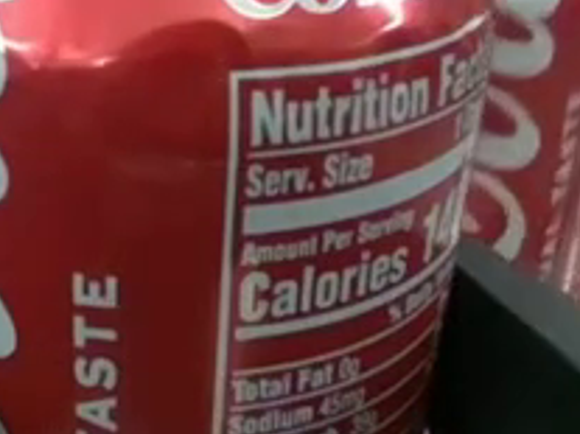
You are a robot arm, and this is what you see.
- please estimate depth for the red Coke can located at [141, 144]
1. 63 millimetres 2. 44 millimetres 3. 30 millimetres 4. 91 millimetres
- 1
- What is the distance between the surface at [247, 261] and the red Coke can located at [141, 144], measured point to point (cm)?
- 1.3 centimetres
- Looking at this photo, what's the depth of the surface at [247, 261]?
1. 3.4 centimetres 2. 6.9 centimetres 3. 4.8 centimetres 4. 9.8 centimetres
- 2
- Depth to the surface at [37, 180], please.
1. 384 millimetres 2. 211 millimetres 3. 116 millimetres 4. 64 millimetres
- 4
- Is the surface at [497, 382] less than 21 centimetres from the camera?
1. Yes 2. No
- 1
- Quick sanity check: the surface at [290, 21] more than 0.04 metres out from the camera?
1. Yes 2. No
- 1
